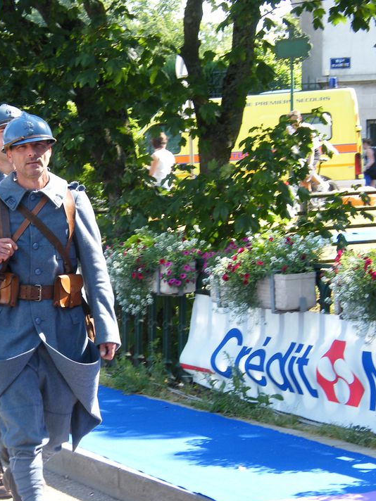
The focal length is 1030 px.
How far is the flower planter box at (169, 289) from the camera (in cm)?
769.5
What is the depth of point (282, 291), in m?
6.566
